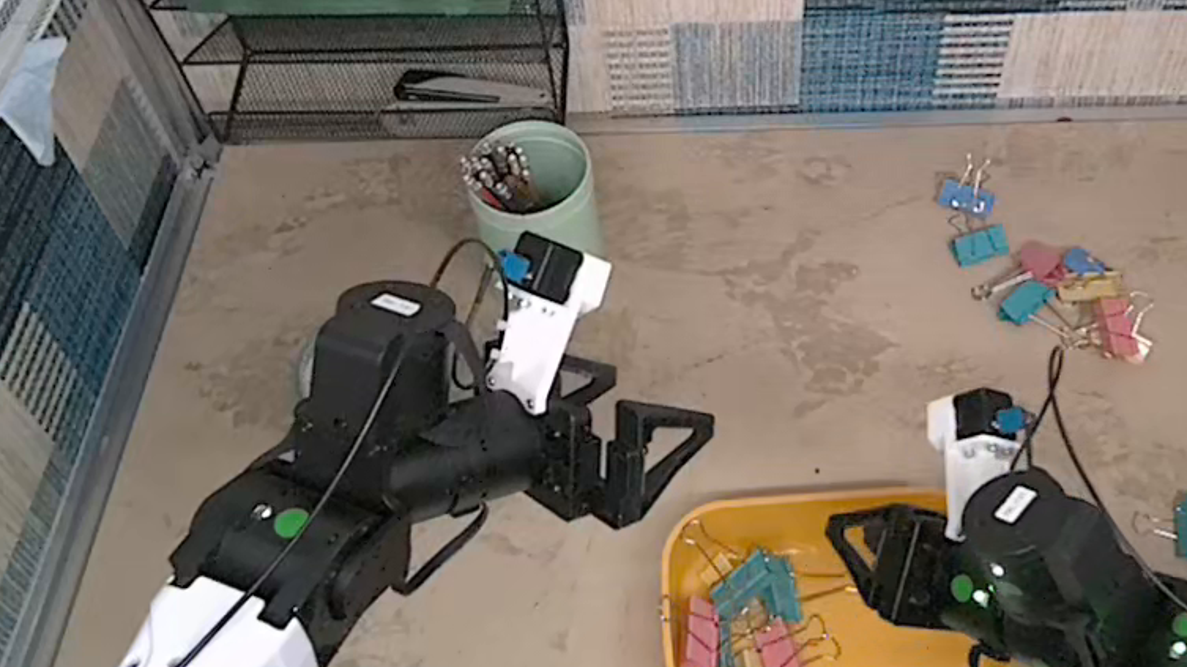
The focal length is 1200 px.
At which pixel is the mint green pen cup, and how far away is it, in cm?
(561, 207), 96.3 cm
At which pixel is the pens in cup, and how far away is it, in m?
(498, 172), 0.954 m
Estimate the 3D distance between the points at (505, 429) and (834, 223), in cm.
57.4
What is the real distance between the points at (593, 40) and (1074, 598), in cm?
75.9
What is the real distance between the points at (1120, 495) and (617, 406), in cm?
51.5
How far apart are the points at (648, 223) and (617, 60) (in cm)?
17.9
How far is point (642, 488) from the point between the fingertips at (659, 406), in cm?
8.1
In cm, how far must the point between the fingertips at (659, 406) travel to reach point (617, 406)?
9.6
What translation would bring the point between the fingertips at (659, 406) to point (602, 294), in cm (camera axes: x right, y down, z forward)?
-2.8, -7.2, -6.9
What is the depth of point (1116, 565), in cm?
61.4
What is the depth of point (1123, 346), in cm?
103.0
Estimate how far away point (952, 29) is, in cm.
119.1
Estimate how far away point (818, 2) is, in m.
1.163
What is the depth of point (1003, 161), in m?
1.199
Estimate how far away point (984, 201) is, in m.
1.155
